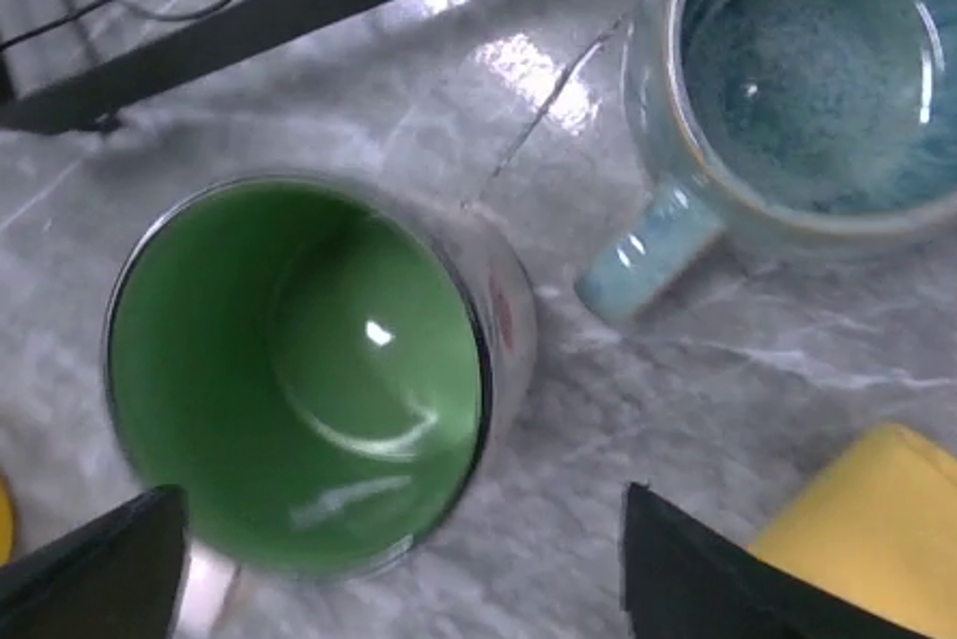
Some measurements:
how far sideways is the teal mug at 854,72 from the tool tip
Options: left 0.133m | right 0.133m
right 0.133m
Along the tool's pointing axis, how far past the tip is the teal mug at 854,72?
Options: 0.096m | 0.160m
0.160m
